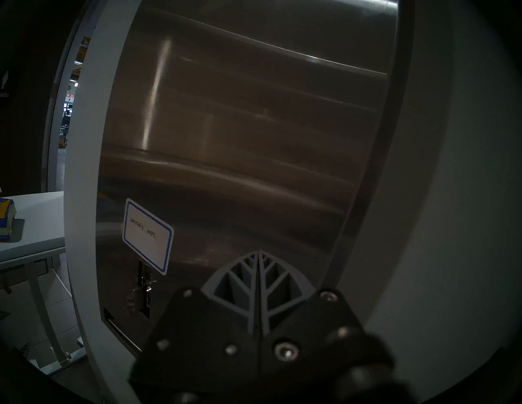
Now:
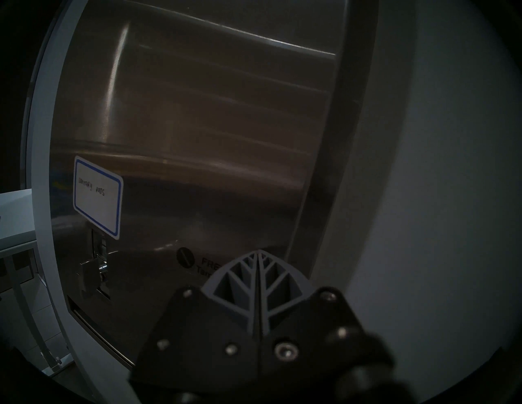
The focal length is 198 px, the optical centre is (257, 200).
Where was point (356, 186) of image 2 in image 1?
[367, 247]
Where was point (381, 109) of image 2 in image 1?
[393, 189]
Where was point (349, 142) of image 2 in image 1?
[364, 213]
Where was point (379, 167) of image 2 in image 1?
[386, 234]
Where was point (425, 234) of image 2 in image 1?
[418, 288]
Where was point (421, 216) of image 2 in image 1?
[417, 274]
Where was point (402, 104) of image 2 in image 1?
[411, 185]
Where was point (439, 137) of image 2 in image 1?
[439, 214]
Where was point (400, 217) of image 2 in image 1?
[399, 274]
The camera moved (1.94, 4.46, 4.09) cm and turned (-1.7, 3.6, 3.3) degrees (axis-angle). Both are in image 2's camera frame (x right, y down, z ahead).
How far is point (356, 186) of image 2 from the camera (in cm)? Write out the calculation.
In image 1: (367, 247)
Lens distortion: small
Without the rotation = (367, 247) rotated by (1.7, -3.6, -3.3) degrees = (353, 234)
Shift in y = 234 − 186 = 48 px
Pixels from centre = 234 − 200 = 34 px
Depth = (focal length × move down − pixels from centre × move ahead) ÷ shift = (198 × 4.46 − 34 × 4.09) ÷ 48 = (883.08 − 139.06) ÷ 48 = 744.02 ÷ 48 = 15.5 cm
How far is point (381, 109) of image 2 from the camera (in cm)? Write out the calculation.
In image 1: (393, 189)
Lens distortion: too large to triangulate
Depth by eye ≈ 13.2 cm
